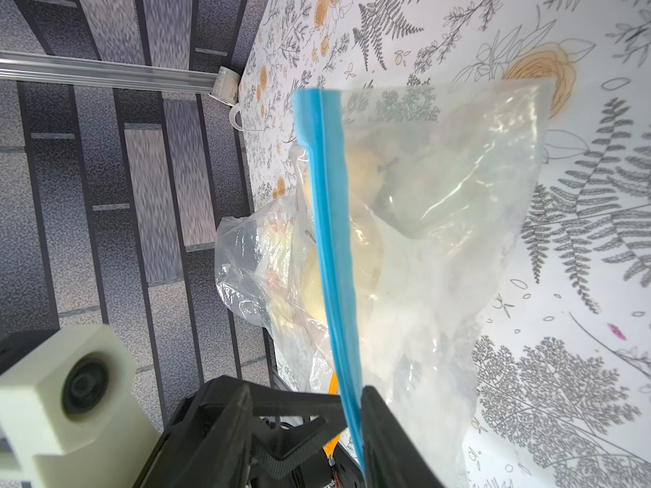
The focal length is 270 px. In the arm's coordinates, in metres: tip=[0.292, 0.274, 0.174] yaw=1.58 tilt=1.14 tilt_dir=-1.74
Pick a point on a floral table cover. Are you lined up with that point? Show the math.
Floral table cover: pixel (581, 351)
Where the gripper would land if lowered straight down: (556, 302)
Error right in the image: about 0.017 m
Error up in the image: about -0.021 m
Image right, in the arm's axes = (cos(yaw), sin(yaw)) = (cos(1.58), sin(1.58)) = (-0.009, 1.000)
Image up, in the arm's axes = (-sin(yaw), cos(yaw)) = (-1.000, -0.009)
Move = error right * image right + error up * image up = 0.017 * (-0.009, 1.000) + (-0.021) * (-1.000, -0.009) = (0.021, 0.017) m
New position = tip + move = (0.292, 0.274) + (0.021, 0.017) = (0.313, 0.291) m
Length of the move = sqrt(0.021^2 + 0.017^2) = 0.027 m
Lined up (within 0.02 m)? 0.027 >= 0.02, so no
